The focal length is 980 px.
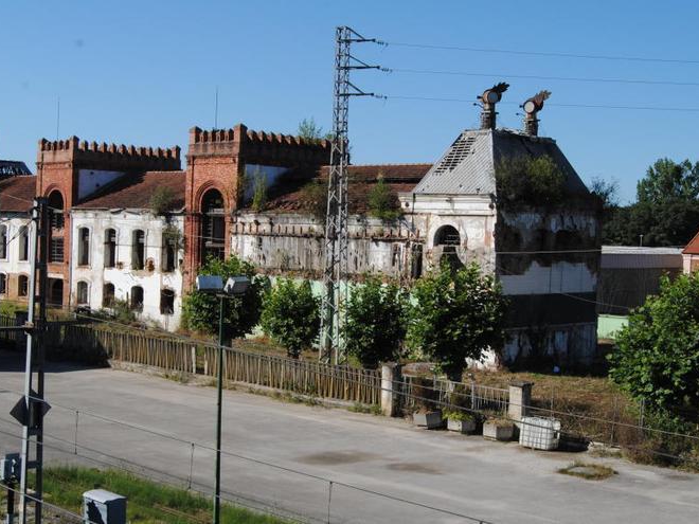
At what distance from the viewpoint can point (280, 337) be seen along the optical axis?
35.3 metres

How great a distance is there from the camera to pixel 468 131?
40.4 metres

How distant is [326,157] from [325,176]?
4.77m

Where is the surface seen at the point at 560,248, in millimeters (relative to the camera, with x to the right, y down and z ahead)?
(8695, -567, 40407)

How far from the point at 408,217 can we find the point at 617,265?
977 inches

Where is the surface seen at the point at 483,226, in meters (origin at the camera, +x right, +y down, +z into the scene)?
(5.10, -1.37, 37.28)

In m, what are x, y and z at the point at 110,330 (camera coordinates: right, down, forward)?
(-9.51, 2.74, 38.60)

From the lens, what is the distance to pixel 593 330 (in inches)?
1667

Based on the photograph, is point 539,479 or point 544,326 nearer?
point 539,479

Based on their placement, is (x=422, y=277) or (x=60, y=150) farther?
(x=60, y=150)

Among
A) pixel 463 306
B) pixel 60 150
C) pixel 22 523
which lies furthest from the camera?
pixel 60 150

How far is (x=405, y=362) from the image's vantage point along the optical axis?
36.9m

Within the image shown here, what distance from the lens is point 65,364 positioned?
127ft

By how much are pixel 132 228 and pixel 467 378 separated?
23.0 meters

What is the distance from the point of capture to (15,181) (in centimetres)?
6169

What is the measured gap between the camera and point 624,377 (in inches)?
1005

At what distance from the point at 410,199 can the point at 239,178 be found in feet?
32.7

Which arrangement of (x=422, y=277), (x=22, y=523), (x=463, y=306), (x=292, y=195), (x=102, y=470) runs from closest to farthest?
1. (x=22, y=523)
2. (x=102, y=470)
3. (x=463, y=306)
4. (x=422, y=277)
5. (x=292, y=195)

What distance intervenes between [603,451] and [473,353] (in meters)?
5.99

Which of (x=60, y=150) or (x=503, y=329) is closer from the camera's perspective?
(x=503, y=329)

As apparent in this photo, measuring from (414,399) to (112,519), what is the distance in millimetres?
14236

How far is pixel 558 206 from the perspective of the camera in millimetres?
39619

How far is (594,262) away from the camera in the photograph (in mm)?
42365
